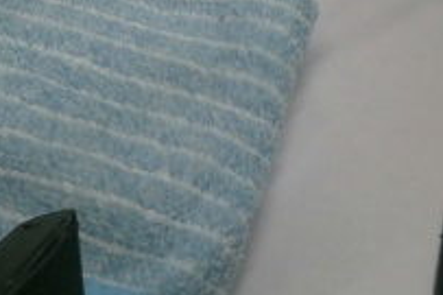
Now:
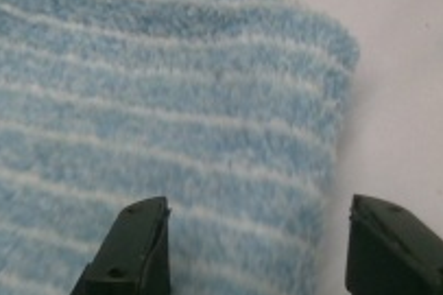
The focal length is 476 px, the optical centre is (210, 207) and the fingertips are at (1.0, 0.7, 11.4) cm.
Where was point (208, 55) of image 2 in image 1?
[216, 6]
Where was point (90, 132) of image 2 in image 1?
[130, 42]
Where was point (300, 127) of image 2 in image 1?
[271, 52]
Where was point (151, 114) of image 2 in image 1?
[174, 36]
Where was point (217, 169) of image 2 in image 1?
[214, 72]
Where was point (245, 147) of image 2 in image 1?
[234, 60]
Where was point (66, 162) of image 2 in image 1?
[112, 57]
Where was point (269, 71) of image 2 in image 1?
[255, 17]
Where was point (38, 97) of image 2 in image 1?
[94, 16]
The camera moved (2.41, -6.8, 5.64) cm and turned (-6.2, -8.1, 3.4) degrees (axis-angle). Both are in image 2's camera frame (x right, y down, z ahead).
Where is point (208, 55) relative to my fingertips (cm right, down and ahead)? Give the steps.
In image 1: (216, 6)
Lens distortion: small
Without the rotation = (216, 6) rotated by (6.2, 8.1, -3.4) degrees = (272, -62)
Parallax in y = -62 − 55 = -117 px
Pixels from centre = -62 − 207 = -269 px
Depth = (focal length × move down − pixels from centre × move ahead) ÷ parallax = (476 × (-6.8) − (-269) × 5.64) ÷ (-117) = (-3236.8 − (-1517.16)) ÷ (-117) = -1719.64 ÷ (-117) = 14.7 cm
Right of the camera = (x − centre x) × depth ÷ focal length = (208 − 210) × 14.7 ÷ 476 = -0.1 cm
Down from the camera = (y − centre y) × depth ÷ focal length = (55 − 207) × 14.7 ÷ 476 = -4.7 cm
Offset = (right, down, depth) − fingertips = (-0.1, -4.7, 14.7) − (1.0, 0.7, 11.4) = (-1.1, -5.4, 3.3) cm
Is that point where the fingertips would close? no
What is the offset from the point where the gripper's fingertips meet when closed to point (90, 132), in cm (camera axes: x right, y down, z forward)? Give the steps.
In image 1: (130, 42)
Lens distortion: small
Without the rotation = (130, 42) rotated by (6.2, 8.1, -3.4) degrees = (185, -12)
Parallax in y = -12 − 132 = -144 px
Pixels from centre = -12 − 207 = -219 px
Depth = (focal length × move down − pixels from centre × move ahead) ÷ parallax = (476 × (-6.8) − (-219) × 5.64) ÷ (-144) = (-3236.8 − (-1235.16)) ÷ (-144) = -2001.64 ÷ (-144) = 13.9 cm
Right of the camera = (x − centre x) × depth ÷ focal length = (90 − 210) × 13.9 ÷ 476 = -3.5 cm
Down from the camera = (y − centre y) × depth ÷ focal length = (132 − 207) × 13.9 ÷ 476 = -2.2 cm
Offset = (right, down, depth) − fingertips = (-3.5, -2.2, 13.9) − (1.0, 0.7, 11.4) = (-4.5, -2.9, 2.5) cm
Is that point where the fingertips would close? no
